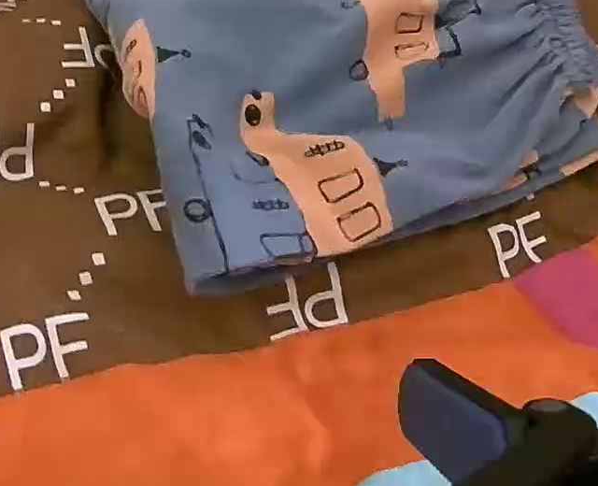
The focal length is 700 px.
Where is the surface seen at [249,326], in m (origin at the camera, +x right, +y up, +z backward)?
(-0.018, -0.030, -0.251)

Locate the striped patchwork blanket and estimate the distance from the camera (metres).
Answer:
[246, 446], 0.215 metres

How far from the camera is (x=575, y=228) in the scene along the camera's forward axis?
29.7 centimetres

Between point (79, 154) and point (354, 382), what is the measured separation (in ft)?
0.51

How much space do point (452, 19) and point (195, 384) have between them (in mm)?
192

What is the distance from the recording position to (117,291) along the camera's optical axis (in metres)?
0.24

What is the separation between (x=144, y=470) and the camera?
204mm

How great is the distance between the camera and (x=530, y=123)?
0.935 feet

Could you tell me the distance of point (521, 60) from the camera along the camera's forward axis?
11.55 inches

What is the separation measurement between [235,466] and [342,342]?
66 mm

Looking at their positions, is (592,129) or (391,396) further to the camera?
(592,129)

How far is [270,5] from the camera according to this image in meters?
0.28

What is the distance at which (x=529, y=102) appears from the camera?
0.29 m

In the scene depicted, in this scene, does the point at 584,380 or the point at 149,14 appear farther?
the point at 149,14

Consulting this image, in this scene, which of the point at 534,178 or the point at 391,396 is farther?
the point at 534,178

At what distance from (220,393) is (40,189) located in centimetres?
11.9

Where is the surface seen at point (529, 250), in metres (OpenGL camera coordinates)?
(0.101, -0.004, -0.290)

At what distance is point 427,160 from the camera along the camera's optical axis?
0.879ft
